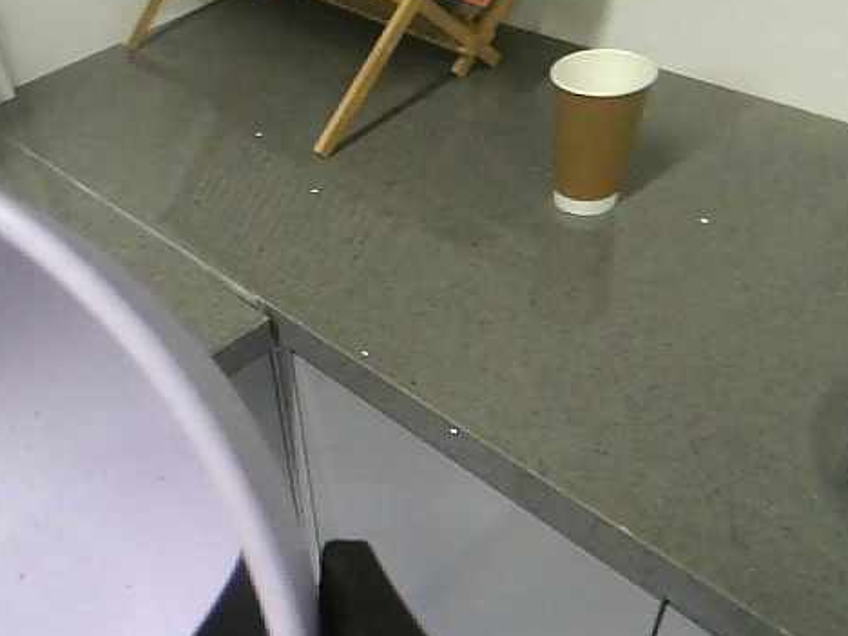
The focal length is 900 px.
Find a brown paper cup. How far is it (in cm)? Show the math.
Location: (602, 84)
Endpoints: (604, 49), (604, 211)
Span in pixels = 211 − 49 = 162 px
Physical span ≈ 14.7 cm
Distance from the camera = focal length × physical span ÷ span in pixels = 900 × 14.7 ÷ 162 = 81.7 cm
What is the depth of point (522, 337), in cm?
76.2
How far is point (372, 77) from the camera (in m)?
0.992
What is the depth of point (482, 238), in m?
0.870
